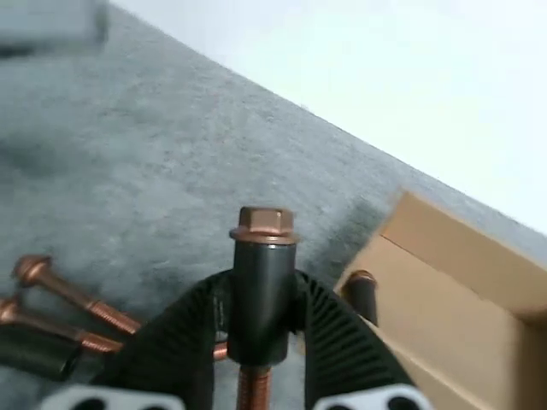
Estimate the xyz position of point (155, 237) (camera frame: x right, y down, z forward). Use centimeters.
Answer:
(-8.3, 2.0, 25.0)

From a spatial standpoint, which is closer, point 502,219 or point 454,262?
point 454,262

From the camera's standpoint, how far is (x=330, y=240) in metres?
0.301

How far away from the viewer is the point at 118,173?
11.06 inches

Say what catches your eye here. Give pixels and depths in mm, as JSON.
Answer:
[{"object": "black sleeve", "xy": [263, 290], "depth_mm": 113}, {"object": "cardboard box", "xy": [479, 256], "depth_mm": 290}, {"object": "copper bolt", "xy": [265, 224], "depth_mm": 117}]

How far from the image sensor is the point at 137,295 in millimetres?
217

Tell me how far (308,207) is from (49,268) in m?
0.188

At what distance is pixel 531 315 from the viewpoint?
29.0 centimetres

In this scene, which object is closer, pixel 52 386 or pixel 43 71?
pixel 52 386

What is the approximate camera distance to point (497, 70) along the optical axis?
1.166ft

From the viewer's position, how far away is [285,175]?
0.346 meters

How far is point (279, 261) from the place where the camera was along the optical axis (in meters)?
0.115

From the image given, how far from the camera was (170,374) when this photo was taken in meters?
0.080

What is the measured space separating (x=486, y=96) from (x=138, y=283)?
347 mm

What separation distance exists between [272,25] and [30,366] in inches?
14.79

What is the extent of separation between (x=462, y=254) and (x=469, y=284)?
1.07 inches

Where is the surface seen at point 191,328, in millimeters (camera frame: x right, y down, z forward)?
(-23, 30, 95)

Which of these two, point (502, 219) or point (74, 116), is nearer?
point (74, 116)
